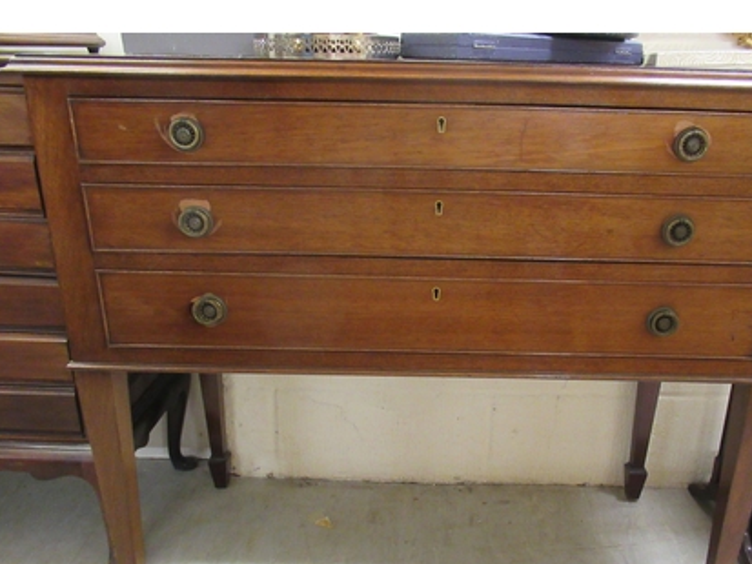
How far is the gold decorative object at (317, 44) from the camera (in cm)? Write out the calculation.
Edges: (252, 45), (401, 45)
True size: about 20.0 cm
Size in the image = 401 - 252 = 149 px
Focal length: about 680 px
Distance = focal length * true size / size in the image = 680 * 20.0 / 149 = 91.3 cm
